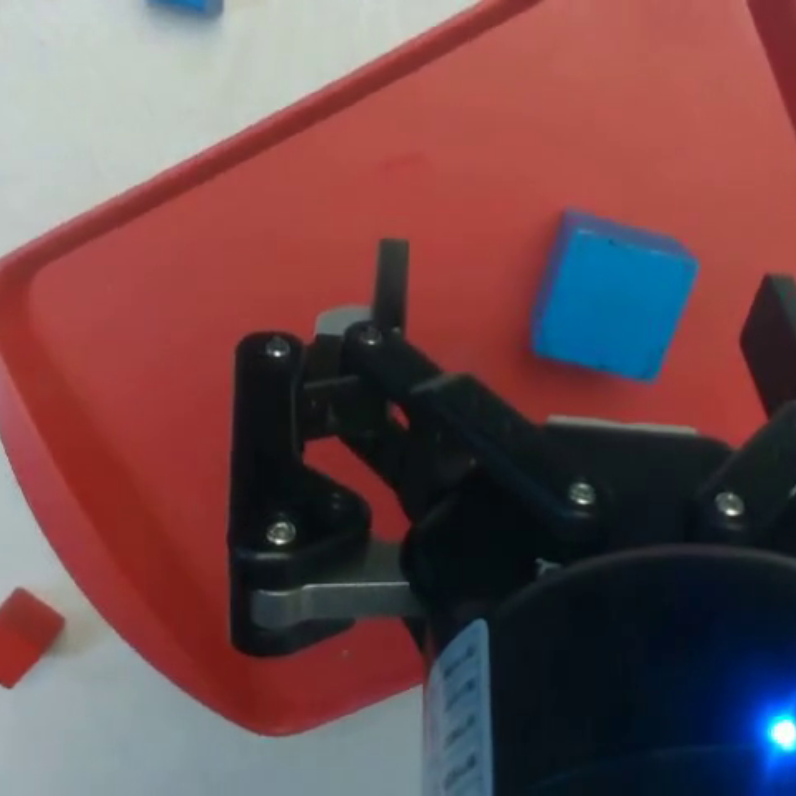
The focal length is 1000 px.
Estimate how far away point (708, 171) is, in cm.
40.8
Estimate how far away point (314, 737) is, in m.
0.51
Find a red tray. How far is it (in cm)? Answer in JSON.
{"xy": [320, 216], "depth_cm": 41.8}
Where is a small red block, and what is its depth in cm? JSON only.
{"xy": [12, 637], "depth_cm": 46.7}
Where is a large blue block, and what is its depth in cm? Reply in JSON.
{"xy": [614, 296], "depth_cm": 37.3}
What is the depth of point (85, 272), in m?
0.43
